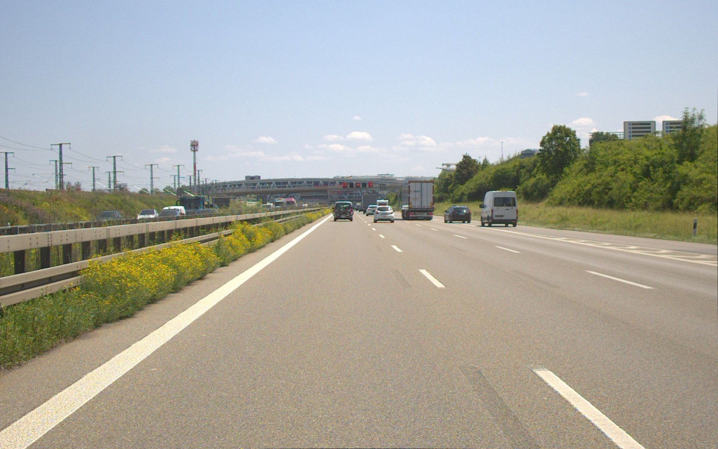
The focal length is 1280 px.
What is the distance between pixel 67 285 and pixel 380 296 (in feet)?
20.5

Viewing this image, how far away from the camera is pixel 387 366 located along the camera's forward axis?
11.7m

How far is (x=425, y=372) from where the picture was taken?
37.3ft

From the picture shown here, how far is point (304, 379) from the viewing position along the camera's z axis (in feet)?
35.4

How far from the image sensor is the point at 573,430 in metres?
8.47

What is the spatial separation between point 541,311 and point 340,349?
17.3ft

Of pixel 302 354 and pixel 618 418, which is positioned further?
pixel 302 354

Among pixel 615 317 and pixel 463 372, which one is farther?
pixel 615 317

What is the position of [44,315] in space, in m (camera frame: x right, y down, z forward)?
(-3.28, 1.00, 13.47)

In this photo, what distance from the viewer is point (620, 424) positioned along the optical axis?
873cm

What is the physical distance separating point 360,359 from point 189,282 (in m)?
9.83

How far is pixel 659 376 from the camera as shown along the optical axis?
11184 millimetres

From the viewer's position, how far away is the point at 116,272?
16992 mm

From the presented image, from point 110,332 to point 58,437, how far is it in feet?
21.7

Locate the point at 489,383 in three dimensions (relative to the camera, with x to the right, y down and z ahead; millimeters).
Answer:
(1109, 1358, 10713)

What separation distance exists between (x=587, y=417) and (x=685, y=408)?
853 millimetres

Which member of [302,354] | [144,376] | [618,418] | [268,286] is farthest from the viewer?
[268,286]

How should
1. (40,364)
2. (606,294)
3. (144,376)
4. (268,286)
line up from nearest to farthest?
(144,376)
(40,364)
(606,294)
(268,286)

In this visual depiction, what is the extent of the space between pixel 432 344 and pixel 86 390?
177 inches

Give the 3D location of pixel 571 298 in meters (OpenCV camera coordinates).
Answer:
(3.35, 1.21, 19.97)

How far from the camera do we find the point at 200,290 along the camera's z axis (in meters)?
21.3

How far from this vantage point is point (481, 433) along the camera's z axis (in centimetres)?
843

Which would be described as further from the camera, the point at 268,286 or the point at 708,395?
the point at 268,286
